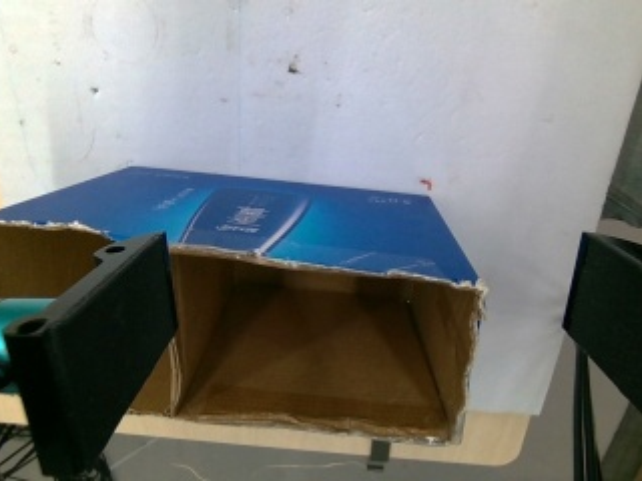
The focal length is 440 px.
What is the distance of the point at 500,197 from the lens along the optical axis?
0.346 m

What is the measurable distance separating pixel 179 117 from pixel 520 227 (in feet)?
0.942

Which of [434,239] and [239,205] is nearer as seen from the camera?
[434,239]

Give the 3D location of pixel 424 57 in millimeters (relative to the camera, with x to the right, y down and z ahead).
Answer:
(76, -134, 315)

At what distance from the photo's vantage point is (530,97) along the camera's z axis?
32.0 cm

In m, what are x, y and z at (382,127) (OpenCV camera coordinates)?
(0.047, -0.087, 0.333)

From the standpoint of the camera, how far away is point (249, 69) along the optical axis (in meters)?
0.325

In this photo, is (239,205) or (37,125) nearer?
(239,205)

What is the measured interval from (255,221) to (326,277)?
145 mm

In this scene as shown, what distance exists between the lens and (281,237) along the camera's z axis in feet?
0.734

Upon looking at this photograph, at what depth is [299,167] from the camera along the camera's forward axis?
0.347 m

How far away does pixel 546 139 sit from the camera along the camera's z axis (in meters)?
0.330

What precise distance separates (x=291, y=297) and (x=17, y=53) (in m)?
0.281

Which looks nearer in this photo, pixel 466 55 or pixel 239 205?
pixel 239 205

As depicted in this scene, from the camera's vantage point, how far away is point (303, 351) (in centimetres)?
29.3

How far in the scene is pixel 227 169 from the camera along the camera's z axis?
35.2cm

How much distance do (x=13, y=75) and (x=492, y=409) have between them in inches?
19.81

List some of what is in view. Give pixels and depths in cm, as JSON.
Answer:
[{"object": "box", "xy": [307, 227], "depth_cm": 24.3}]
